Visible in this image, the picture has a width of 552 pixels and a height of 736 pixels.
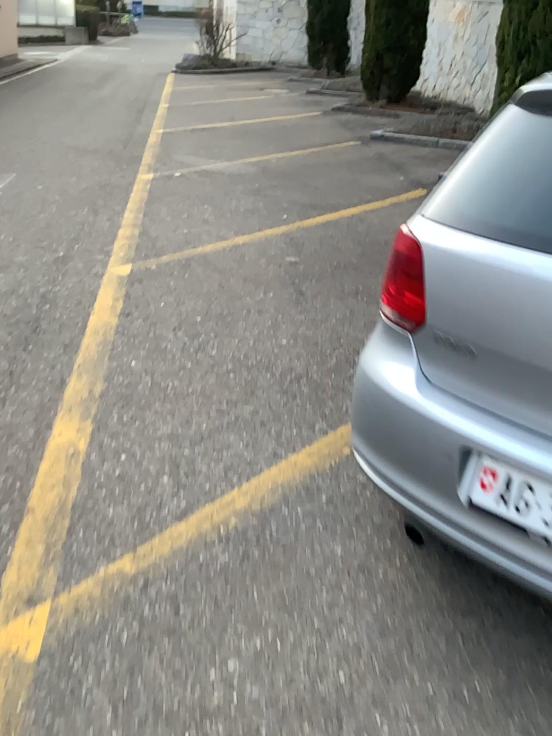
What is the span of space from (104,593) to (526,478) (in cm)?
118

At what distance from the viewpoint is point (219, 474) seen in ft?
9.55

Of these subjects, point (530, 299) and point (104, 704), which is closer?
point (530, 299)

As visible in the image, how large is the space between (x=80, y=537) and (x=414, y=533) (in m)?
1.00

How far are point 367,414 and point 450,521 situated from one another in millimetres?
339

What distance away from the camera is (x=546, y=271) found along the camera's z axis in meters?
1.76

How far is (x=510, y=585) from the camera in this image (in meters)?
2.40

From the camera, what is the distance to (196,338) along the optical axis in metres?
4.04

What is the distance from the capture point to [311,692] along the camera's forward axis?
2.00m

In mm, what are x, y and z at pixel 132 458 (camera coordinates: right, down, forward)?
(-502, 314, 3001)

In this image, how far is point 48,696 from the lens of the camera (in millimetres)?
1993

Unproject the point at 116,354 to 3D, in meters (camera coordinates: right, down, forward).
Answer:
(-0.72, -0.06, 3.84)

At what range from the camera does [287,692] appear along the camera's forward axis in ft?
6.56

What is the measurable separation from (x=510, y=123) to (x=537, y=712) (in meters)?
1.39

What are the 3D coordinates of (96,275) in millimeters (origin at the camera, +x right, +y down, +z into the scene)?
(-1020, -529, 4827)

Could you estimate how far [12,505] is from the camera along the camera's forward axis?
2705 millimetres

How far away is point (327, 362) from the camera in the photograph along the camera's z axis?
3787 mm

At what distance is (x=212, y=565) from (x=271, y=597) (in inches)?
8.6

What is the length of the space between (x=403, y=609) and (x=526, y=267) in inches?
39.8
